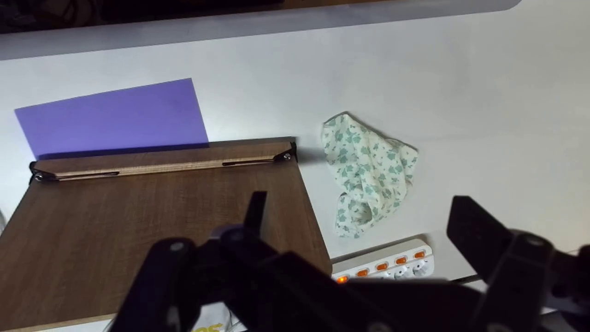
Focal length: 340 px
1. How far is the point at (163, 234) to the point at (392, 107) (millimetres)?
Estimated: 441 mm.
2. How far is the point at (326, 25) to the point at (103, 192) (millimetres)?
Estimated: 429 mm.
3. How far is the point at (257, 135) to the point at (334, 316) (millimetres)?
Estimated: 526 mm.
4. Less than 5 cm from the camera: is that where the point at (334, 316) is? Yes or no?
no
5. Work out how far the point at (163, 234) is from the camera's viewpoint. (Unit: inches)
17.2 in, roughly.
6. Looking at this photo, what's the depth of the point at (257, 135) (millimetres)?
I'd estimate 586 mm.
